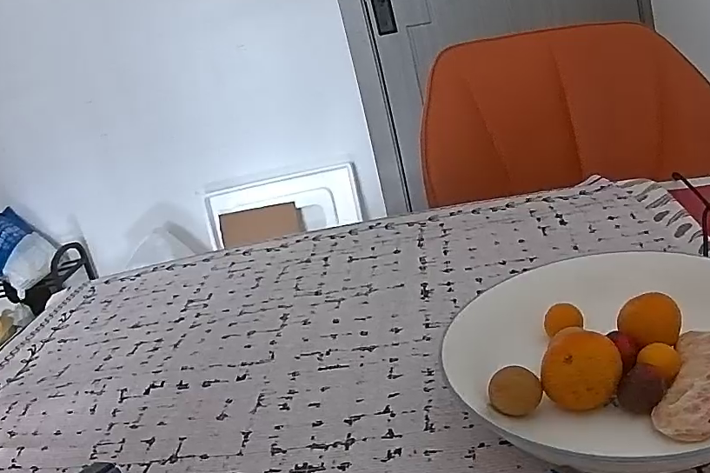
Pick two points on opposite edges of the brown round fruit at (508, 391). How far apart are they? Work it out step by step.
Physical span ≈ 2.8 cm
Endpoints: (487, 391), (542, 391)
Span in the image = 542 − 487 = 55 px
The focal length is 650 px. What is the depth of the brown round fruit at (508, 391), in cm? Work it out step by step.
Depth = focal length × physical span / span in the image = 650 × 2.8 / 55 = 33.1 cm
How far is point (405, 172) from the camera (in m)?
1.86
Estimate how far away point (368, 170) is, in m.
1.88
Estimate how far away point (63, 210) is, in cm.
204.3
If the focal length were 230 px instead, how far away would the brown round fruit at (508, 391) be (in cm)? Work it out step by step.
Depth = focal length × physical span / span in the image = 230 × 2.8 / 55 = 11.7 cm
